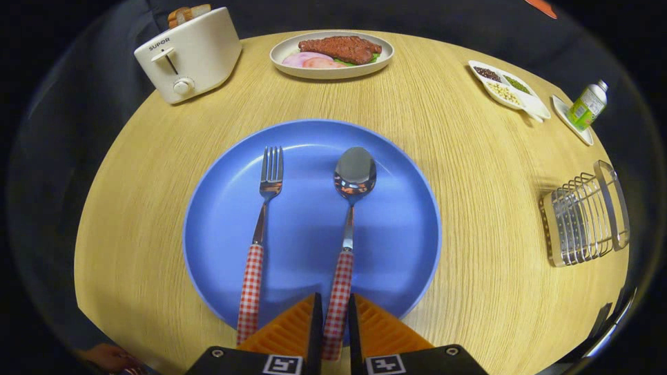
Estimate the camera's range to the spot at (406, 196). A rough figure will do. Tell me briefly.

That's 0.18 m.

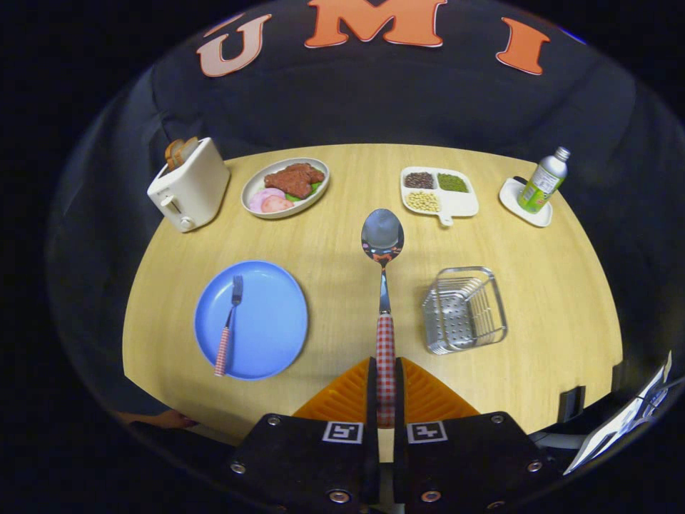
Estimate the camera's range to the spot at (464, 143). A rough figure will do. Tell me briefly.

That's 0.59 m.

